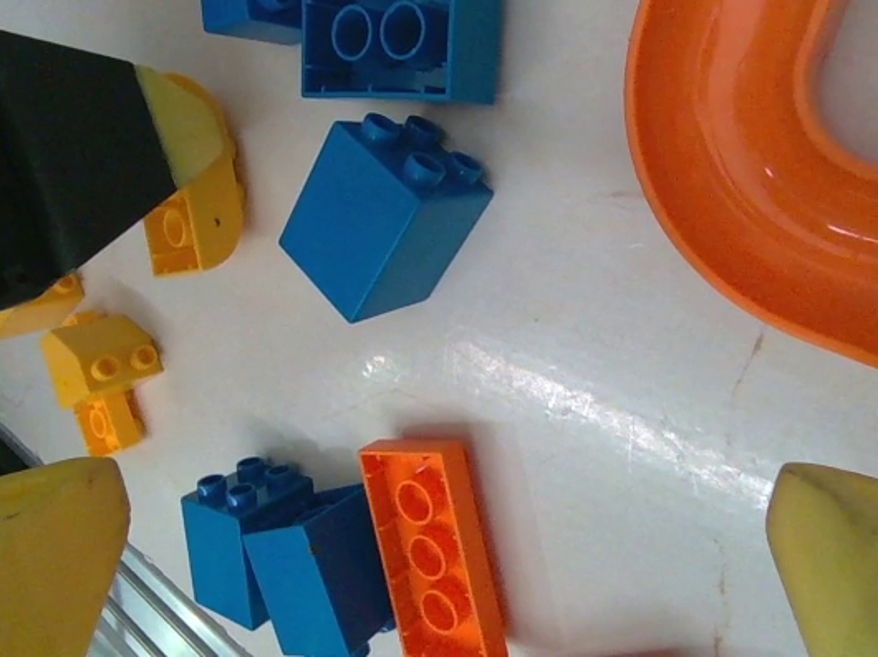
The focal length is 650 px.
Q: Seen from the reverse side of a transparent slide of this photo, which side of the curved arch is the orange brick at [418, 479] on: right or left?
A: Right.
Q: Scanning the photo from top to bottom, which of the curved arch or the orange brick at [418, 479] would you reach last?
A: The orange brick.
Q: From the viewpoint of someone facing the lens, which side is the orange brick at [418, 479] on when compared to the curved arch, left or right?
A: Right.
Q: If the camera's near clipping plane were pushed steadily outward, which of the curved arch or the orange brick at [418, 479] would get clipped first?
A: The curved arch.
